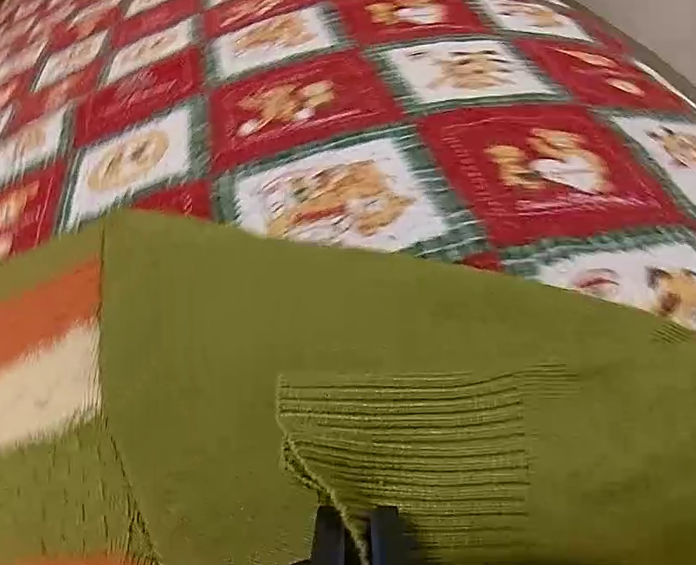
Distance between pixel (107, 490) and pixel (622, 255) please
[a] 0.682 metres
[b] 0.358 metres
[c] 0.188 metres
c
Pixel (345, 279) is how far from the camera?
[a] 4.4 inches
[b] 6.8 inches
b
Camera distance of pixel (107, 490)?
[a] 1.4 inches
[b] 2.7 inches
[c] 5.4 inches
c
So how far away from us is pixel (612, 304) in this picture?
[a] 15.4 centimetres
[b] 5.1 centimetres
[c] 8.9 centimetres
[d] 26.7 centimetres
a
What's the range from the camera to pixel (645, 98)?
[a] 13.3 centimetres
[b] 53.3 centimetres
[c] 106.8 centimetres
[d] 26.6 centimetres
d
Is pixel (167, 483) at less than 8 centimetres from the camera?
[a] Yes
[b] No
b
